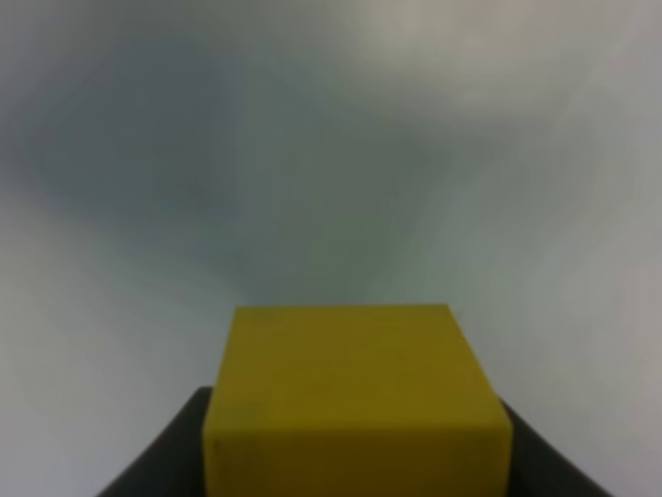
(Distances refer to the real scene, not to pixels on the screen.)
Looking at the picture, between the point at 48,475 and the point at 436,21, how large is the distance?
163mm

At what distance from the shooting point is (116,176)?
0.524 feet

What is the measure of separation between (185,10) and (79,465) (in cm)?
13.0

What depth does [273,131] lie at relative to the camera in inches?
6.15

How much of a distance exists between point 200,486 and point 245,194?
0.08 metres

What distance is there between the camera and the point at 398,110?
0.15m

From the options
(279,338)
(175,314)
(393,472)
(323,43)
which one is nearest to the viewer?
(393,472)

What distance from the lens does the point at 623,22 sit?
0.488 feet

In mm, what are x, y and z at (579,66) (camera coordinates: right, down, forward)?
(56, -41, 152)

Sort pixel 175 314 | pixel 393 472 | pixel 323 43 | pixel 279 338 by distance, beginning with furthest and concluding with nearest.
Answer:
pixel 175 314
pixel 323 43
pixel 279 338
pixel 393 472

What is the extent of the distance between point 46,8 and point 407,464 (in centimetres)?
12.0

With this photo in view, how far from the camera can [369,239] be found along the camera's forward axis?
0.17 metres

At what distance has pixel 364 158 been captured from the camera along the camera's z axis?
0.522 feet

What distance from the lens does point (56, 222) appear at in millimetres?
164

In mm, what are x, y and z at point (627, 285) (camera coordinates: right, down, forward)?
(77, 10, 174)

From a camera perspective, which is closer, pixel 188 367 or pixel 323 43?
pixel 323 43

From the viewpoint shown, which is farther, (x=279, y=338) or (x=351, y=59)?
(x=351, y=59)

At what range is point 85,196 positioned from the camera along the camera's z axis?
0.529ft

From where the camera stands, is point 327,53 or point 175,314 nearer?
point 327,53

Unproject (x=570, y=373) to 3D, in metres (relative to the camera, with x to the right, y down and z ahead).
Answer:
(0.066, 0.035, 0.184)

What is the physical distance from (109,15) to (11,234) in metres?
0.06

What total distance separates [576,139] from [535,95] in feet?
0.05

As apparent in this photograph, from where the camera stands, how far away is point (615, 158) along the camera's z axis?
0.528 ft
